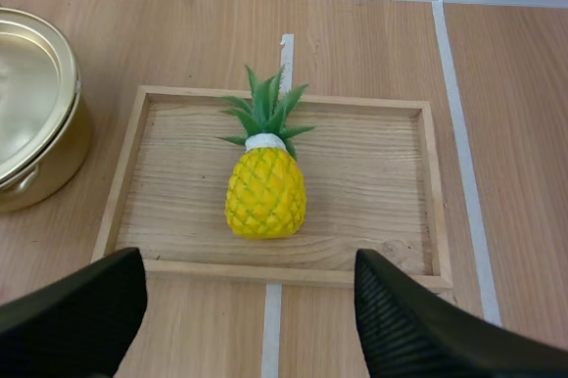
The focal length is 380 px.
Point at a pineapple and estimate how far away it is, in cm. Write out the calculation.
Location: (266, 202)
Opposite edges: (265, 238), (269, 79)
Size in the image = √((269 - 265)² + (238 - 79)²) = 159 px
Actual size ≈ 11.4 cm
Distance = focal length × actual size / size in the image = 380 × 11.4 / 159 = 27.2 cm
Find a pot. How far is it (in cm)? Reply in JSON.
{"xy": [33, 131], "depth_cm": 26.5}
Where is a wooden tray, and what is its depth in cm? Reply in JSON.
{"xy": [366, 161], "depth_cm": 32.8}
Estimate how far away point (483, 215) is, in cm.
31.8
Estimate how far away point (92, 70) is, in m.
0.37
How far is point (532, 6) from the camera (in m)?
0.42
